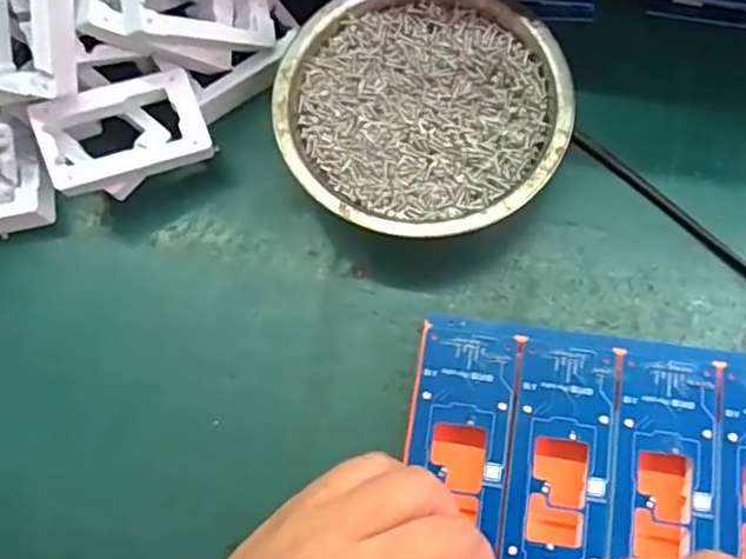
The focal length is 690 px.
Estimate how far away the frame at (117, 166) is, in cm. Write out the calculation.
Opposite edges: (43, 158), (203, 116)
Actual size ≈ 7.4 cm
Size in pixels = √((203 − 43)² + (158 − 116)²) = 165 px
Distance from the camera = focal length × actual size / size in pixels = 690 × 7.4 / 165 = 30.9 cm
